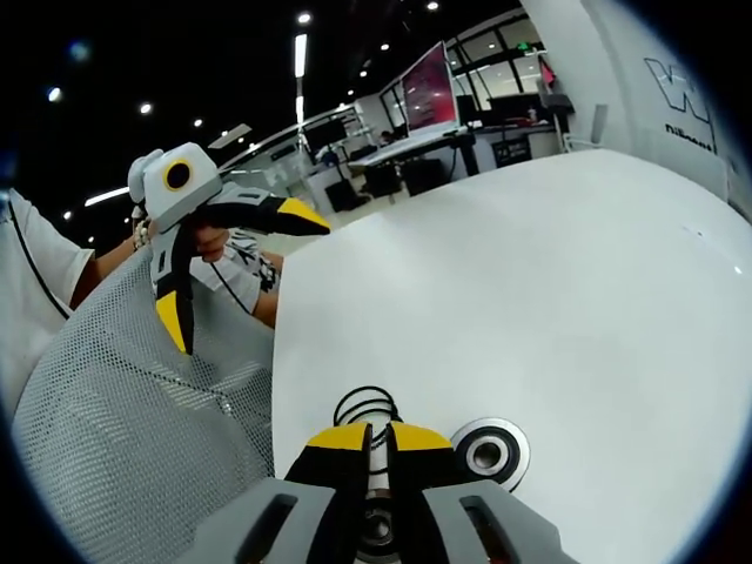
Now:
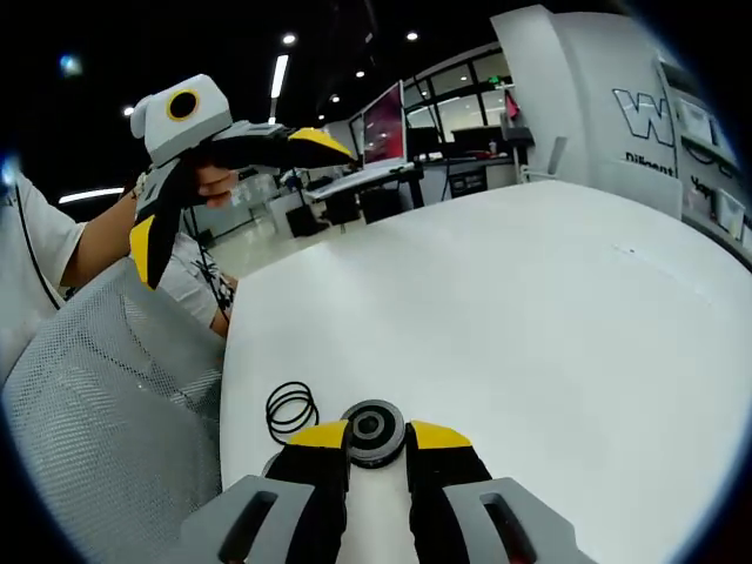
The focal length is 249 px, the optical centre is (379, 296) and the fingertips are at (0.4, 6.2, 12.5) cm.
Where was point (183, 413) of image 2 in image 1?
[225, 405]
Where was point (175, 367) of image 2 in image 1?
[215, 356]
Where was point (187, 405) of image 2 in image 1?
[229, 397]
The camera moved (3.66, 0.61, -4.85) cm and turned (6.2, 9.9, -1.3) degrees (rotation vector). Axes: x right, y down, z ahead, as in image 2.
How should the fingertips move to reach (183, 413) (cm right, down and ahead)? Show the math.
Same point in image 1: (225, 405)
Lens distortion: too large to triangulate
Depth ≈ 16.5 cm
Right of the camera ≈ -19.0 cm
Down from the camera ≈ 11.3 cm
From the fingertips = (right, down, depth) - fingertips = (-19.0, 11.3, 16.5) - (0.4, 6.2, 12.5) = (-19.4, 5.1, 4.0) cm
Between the fingers? no
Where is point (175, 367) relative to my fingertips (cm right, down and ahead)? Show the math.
Same point in image 1: (215, 356)
Lens distortion: too large to triangulate
Depth ≈ 19.2 cm
Right of the camera ≈ -21.9 cm
Down from the camera ≈ 7.6 cm
From the fingertips = (right, down, depth) - fingertips = (-21.9, 7.6, 19.2) - (0.4, 6.2, 12.5) = (-22.3, 1.4, 6.7) cm
Between the fingers? no
